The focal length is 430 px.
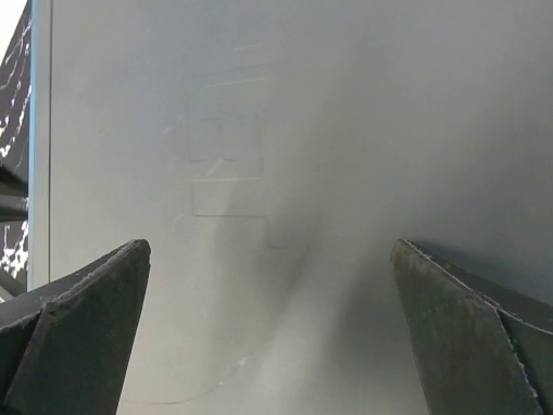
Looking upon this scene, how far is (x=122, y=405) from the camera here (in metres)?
0.20

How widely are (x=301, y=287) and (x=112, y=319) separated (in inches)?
3.01

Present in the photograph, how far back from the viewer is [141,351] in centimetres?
20.4

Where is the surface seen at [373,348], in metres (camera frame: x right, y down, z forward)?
(0.035, 0.051, 0.155)

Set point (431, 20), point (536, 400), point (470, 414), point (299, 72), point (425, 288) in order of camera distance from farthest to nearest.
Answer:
1. point (299, 72)
2. point (431, 20)
3. point (425, 288)
4. point (470, 414)
5. point (536, 400)

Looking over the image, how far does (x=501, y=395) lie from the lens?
0.08m

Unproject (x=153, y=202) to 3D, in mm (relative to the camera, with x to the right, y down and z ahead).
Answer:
(-61, -2, 210)

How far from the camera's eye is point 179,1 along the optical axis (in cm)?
21.7

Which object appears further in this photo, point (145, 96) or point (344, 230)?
point (145, 96)

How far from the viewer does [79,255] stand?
0.756 feet

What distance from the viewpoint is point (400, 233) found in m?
0.15

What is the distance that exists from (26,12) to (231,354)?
2.799ft

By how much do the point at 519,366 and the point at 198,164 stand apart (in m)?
0.16

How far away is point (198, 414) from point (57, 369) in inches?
4.49

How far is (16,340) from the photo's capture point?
74 mm

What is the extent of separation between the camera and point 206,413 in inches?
7.24

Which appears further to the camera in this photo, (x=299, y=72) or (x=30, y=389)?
(x=299, y=72)

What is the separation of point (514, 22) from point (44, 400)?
17.3 centimetres

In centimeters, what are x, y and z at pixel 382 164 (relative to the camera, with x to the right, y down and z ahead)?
(4.0, -1.6, 16.0)

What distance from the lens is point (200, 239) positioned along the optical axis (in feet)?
0.64

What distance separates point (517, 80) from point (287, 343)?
5.00 inches

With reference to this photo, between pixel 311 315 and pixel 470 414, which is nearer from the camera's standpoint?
pixel 470 414

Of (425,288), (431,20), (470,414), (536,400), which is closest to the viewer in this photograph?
(536,400)
